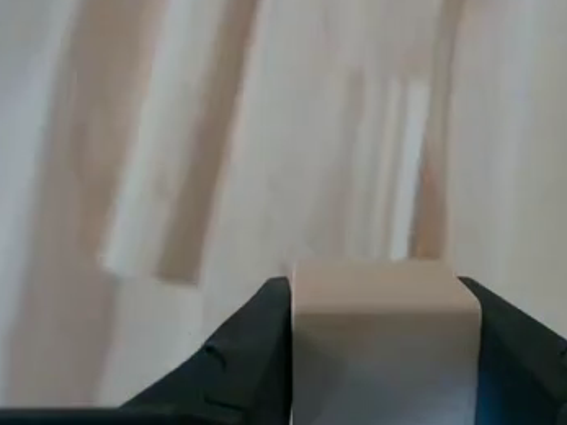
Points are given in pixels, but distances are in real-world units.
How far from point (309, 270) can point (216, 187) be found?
0.480 ft

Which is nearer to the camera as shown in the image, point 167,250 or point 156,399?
point 156,399

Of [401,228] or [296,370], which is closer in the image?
[296,370]

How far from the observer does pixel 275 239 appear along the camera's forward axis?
0.777 ft

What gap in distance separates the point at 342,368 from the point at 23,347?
193 mm

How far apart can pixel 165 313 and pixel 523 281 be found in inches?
6.21

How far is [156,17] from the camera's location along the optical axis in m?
0.26

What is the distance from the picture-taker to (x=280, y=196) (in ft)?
0.79

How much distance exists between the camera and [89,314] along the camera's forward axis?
0.767ft

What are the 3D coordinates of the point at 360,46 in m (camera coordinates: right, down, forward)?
(0.038, -0.080, 0.255)

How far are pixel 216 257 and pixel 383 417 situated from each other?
0.16 meters

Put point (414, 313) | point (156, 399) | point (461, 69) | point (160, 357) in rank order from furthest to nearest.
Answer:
point (461, 69) > point (160, 357) > point (414, 313) > point (156, 399)

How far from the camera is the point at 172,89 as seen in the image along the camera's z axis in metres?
0.26

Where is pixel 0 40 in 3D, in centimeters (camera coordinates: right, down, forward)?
(-13.5, -8.3, 26.4)

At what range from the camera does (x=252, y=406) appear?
2.44 inches

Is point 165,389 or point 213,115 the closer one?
point 165,389

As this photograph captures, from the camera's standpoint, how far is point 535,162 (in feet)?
0.78

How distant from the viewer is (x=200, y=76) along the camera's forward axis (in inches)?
10.07

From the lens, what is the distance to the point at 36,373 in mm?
229

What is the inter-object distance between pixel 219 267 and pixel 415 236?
8.8cm

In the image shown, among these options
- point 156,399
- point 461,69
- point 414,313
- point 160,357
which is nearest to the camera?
point 156,399

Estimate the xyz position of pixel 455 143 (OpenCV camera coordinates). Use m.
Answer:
(0.081, -0.032, 0.243)
